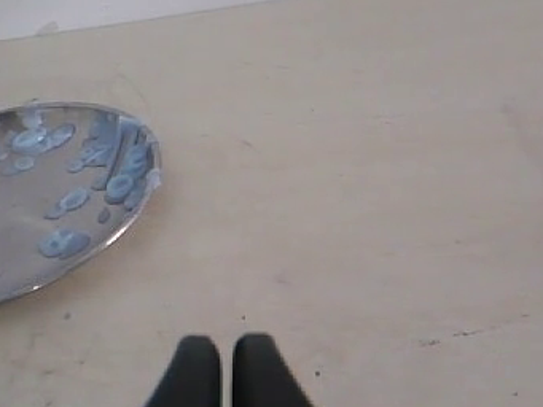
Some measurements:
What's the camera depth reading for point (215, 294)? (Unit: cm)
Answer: around 39.7 centimetres
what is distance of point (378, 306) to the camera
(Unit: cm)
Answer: around 37.5 centimetres
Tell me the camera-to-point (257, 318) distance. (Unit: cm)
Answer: around 37.8 centimetres
